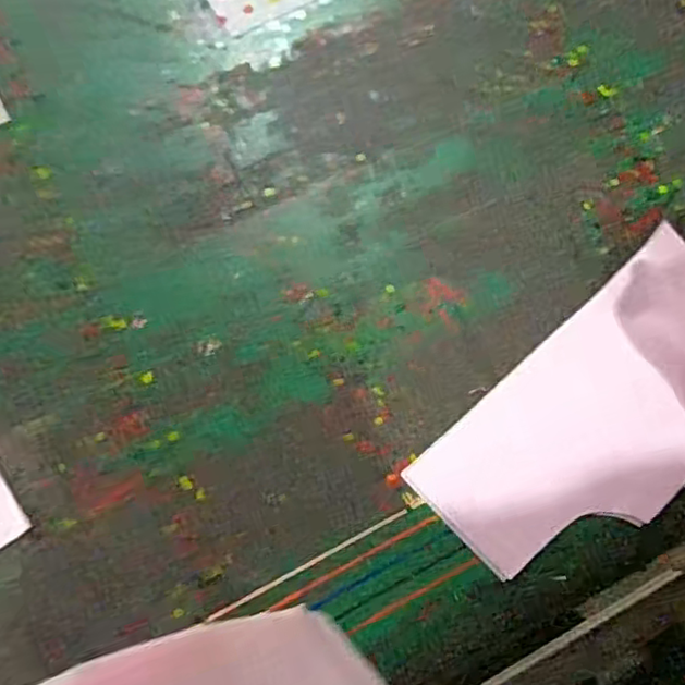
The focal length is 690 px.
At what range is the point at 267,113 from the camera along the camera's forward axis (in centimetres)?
71.5

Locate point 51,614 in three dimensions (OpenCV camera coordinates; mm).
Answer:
(-216, 213, 568)

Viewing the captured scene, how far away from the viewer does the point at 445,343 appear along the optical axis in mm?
597

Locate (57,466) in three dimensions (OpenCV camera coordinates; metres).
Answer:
(-0.221, 0.106, 0.611)

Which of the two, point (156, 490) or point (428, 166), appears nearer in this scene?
point (156, 490)

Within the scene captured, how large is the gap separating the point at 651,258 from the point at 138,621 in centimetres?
50.3

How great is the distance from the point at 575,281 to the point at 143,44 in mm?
484

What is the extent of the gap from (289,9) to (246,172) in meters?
0.193

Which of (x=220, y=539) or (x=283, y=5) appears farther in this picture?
(x=283, y=5)

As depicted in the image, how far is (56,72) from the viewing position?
2.538 feet

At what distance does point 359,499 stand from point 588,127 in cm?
40.9

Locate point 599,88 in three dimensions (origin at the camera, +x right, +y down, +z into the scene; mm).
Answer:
(253, -243, 668)

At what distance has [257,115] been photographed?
716 millimetres

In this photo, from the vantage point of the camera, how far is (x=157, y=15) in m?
0.784

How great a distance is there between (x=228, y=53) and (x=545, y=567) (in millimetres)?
574

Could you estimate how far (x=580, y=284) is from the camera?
1.973 feet

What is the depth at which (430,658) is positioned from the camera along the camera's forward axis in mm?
498

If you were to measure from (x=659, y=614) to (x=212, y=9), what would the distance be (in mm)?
709

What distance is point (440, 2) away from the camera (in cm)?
75.9

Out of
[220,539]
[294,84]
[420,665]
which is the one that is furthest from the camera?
[294,84]

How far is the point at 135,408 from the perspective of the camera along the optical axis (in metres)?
0.618

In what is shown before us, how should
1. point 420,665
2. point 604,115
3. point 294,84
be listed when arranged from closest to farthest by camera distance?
point 420,665 < point 604,115 < point 294,84

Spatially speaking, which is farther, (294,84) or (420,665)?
(294,84)
